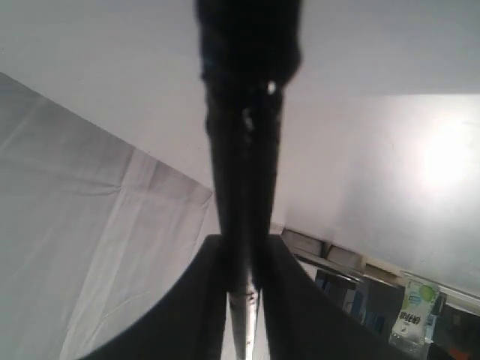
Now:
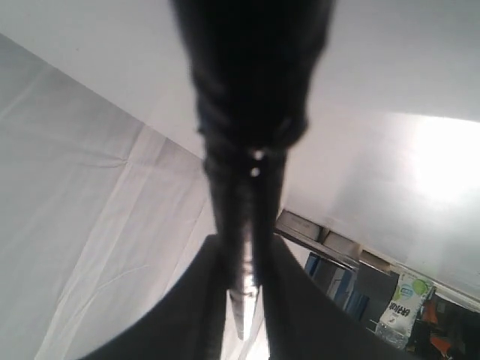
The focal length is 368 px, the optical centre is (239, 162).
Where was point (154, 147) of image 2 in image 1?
[148, 172]
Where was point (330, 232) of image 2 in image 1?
[332, 247]
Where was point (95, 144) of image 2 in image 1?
[89, 172]
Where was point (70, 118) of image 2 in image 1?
[63, 148]
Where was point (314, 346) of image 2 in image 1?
on the gripper
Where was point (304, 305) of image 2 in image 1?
on the gripper
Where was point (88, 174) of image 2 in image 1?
[84, 202]
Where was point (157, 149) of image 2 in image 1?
[151, 174]
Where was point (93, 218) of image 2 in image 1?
[92, 246]
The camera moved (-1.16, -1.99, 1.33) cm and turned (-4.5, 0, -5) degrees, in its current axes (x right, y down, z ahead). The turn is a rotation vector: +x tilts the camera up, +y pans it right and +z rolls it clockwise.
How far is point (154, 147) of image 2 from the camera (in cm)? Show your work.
Match in image 1: (148, 172)
Lens distortion: small
Corrected for the turn = (148, 172) rotated by (4.5, 0, 5) degrees = (149, 135)
Shift in y = 135 - 147 = -12 px
Pixels from centre = 135 - 162 = -27 px
Depth = (focal length * move down - pixels from centre * move ahead) / shift = (368 * (-1.99) - (-27) * 1.33) / (-12) = (-732.32 - (-35.91)) / (-12) = -696.41 / (-12) = 58.0 cm
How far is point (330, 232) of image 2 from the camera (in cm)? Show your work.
Match in image 1: (332, 247)
Lens distortion: small
Corrected for the turn = (332, 247) rotated by (4.5, 0, 5) degrees = (324, 225)
Shift in y = 225 - 232 = -7 px, too small to triangulate
Depth: about 85.8 cm
